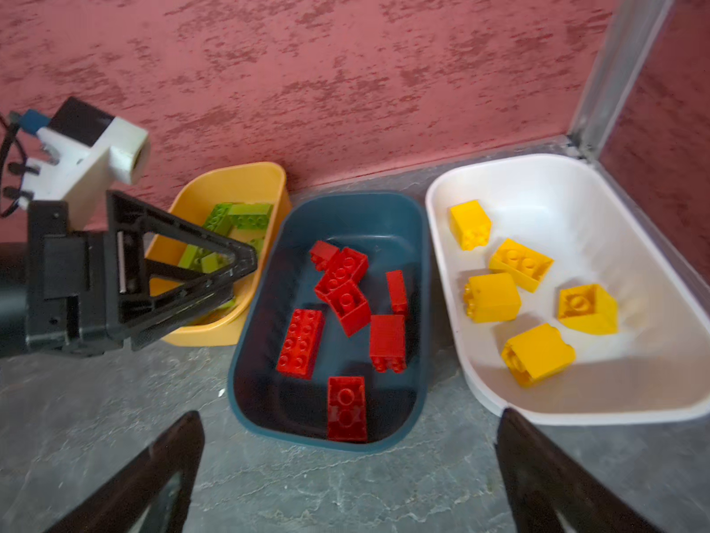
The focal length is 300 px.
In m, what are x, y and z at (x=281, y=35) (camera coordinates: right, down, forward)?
(-0.085, -0.250, 0.337)

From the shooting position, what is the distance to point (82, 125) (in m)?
0.181

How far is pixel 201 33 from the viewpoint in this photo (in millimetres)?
329

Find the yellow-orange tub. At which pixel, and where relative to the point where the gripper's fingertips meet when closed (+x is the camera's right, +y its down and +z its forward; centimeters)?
(218, 184), offset (-20.2, -16.5, 34.9)

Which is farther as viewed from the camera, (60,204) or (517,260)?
(517,260)

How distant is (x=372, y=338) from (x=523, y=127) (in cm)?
39.0

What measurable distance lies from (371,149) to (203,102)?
24.1 centimetres

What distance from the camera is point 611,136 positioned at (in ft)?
1.407

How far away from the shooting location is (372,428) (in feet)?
0.875

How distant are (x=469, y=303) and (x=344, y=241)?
172 millimetres

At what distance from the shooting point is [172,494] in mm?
81

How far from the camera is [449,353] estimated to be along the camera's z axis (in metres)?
0.294

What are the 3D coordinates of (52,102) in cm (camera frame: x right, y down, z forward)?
(-39.8, -20.2, 37.3)

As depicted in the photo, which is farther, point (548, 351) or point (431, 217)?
point (431, 217)

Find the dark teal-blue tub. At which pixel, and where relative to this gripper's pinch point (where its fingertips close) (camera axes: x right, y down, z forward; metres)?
[385, 207], offset (0.039, -0.113, 0.254)

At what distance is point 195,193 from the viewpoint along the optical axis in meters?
0.434

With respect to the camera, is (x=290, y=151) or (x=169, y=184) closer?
(x=290, y=151)

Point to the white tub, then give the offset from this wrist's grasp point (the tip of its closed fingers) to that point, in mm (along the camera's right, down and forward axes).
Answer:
(570, 184), offset (231, -130, 226)

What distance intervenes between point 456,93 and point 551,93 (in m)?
0.134

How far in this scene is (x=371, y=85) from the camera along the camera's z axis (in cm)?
38.6
